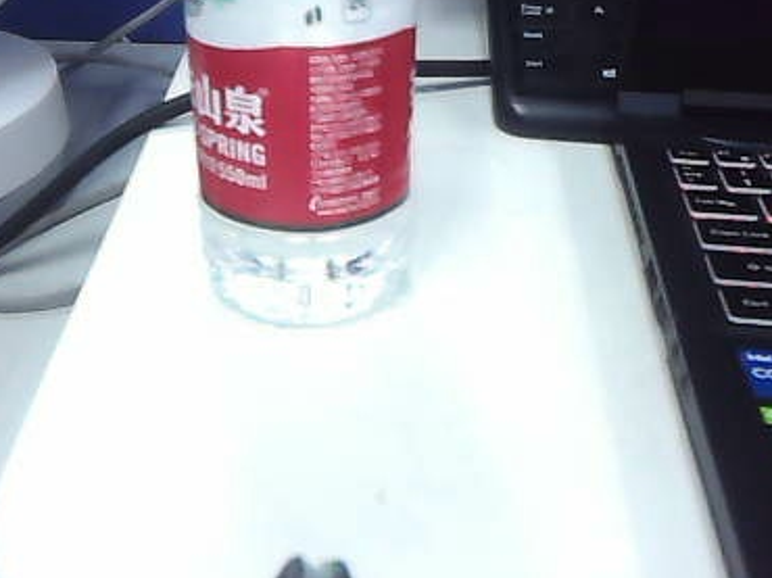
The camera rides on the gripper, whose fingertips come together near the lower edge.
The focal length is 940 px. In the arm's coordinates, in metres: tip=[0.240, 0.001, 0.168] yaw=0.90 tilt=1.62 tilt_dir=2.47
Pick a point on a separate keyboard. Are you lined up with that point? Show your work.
Separate keyboard: at (566, 21)
Spot straight below the gripper: below the picture
Offset right in the picture ≈ 0.079 m
Offset up in the picture ≈ 0.350 m
Picture right, in the arm's axes = (cos(yaw), sin(yaw)) = (cos(0.90), sin(0.90)) = (0.622, 0.783)
Picture up, in the arm's axes = (-sin(yaw), cos(yaw)) = (-0.783, 0.622)
Move = offset right · picture right + offset up · picture up = 0.079 · (0.622, 0.783) + 0.350 · (-0.783, 0.622) = (-0.225, 0.280) m
New position = tip + move = (0.240, 0.001) + (-0.225, 0.280) = (0.015, 0.281) m
Distance to move = √((-0.225)² + 0.280²) = 0.359 m
Lined up (within 0.02 m)? 0.359 ≥ 0.02, so no
